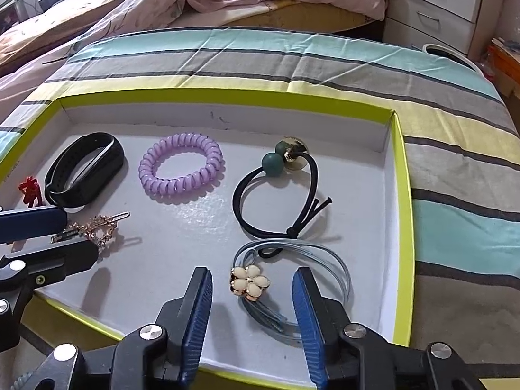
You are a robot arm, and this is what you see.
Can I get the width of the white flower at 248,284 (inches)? 0.7 inches, roughly.
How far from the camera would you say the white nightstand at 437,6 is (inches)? About 27.8 inches from the camera.
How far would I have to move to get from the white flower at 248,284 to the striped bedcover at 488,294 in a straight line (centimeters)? About 13.0 centimeters, straight-line.
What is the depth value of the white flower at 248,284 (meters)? Close to 0.121 meters.
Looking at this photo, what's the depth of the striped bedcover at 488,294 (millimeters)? I'd say 112 millimeters.
